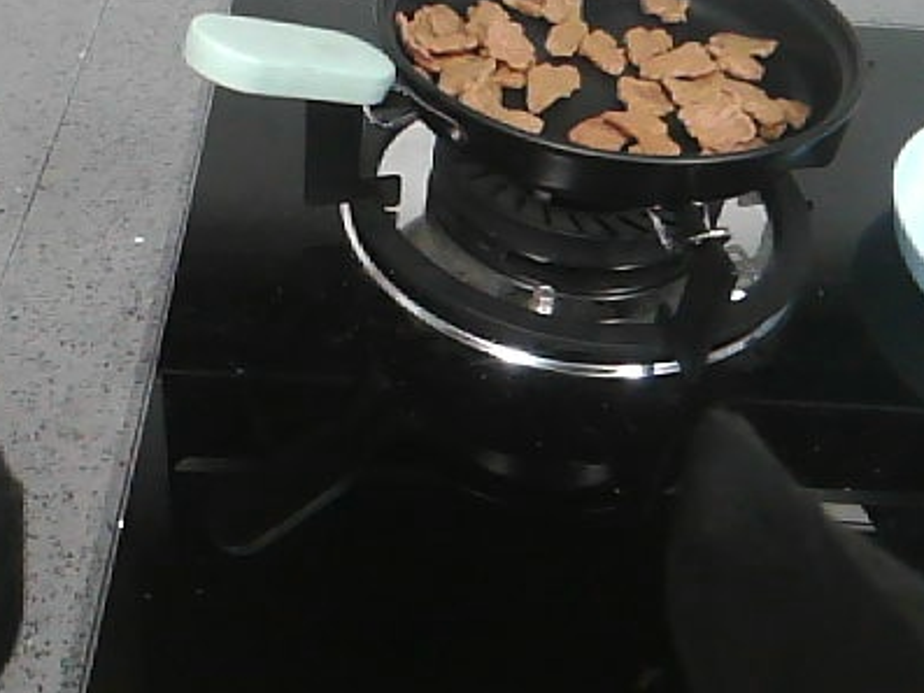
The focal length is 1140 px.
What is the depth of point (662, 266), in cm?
39.5
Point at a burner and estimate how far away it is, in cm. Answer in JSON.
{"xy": [541, 282], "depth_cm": 39.8}
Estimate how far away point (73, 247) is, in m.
0.424
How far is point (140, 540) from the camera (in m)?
0.327
